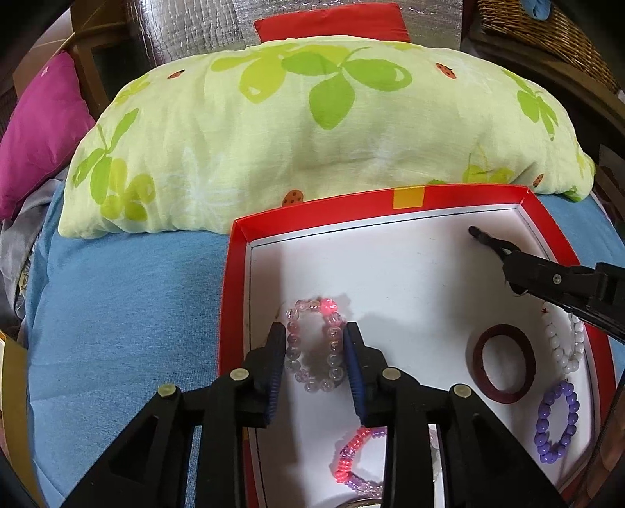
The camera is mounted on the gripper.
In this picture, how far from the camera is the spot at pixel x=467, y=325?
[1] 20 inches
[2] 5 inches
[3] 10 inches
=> 2
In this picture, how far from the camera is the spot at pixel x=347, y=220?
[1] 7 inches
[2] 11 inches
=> 1
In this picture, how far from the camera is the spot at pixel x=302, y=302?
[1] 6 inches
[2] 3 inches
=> 1
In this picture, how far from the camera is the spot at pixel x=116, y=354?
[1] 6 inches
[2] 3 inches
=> 1
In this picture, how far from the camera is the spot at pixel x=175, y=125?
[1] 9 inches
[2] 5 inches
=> 2
